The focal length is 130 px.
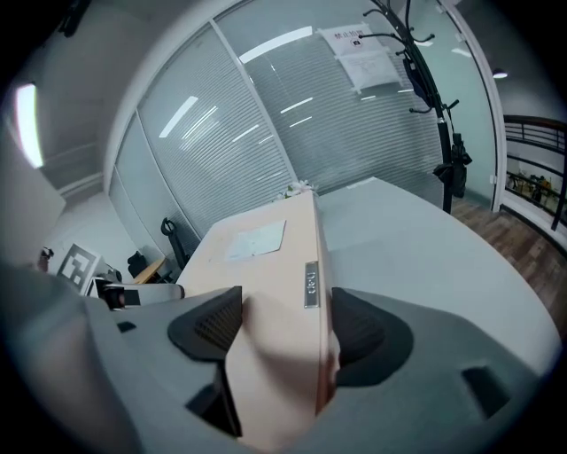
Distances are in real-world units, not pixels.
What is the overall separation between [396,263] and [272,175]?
75.7 centimetres

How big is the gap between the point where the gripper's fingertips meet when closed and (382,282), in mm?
215

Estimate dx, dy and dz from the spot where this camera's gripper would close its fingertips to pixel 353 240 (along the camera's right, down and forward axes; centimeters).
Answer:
(19.1, -0.4, 22.9)

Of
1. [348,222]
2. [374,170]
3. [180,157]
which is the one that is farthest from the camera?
[180,157]

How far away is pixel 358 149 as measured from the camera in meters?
0.633

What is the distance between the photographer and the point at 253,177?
82.5 cm

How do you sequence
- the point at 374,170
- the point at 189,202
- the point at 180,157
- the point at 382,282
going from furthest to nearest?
the point at 189,202 > the point at 180,157 > the point at 374,170 > the point at 382,282

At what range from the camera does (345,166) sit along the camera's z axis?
694 millimetres

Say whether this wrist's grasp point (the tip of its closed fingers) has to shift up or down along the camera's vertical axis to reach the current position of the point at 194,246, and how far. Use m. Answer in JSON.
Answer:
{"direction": "down", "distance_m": 0.204}

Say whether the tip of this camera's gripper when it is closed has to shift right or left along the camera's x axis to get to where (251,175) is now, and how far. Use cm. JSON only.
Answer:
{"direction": "left", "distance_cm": 21.2}

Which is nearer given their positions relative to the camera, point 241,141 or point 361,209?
point 361,209

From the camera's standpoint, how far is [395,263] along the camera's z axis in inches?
8.45

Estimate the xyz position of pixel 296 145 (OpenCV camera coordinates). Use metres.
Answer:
(0.064, -0.437, 0.696)

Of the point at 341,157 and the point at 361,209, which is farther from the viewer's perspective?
the point at 341,157

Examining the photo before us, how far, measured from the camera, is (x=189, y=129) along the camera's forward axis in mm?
712

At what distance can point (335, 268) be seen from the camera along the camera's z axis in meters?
0.289

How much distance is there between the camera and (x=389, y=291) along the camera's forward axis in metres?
0.179

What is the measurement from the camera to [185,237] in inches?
47.30

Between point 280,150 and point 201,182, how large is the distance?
25.45 inches

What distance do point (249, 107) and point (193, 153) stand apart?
0.521 metres

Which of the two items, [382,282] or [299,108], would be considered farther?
[299,108]

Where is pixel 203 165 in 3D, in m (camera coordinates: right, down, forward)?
(-0.589, -0.413, 0.830)

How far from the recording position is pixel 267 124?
64.6cm

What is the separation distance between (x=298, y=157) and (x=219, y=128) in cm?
54.6

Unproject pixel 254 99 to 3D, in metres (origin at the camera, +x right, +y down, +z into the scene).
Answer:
(-0.174, -0.706, 0.593)

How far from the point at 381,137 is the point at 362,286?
790 mm

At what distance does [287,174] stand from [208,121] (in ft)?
2.120
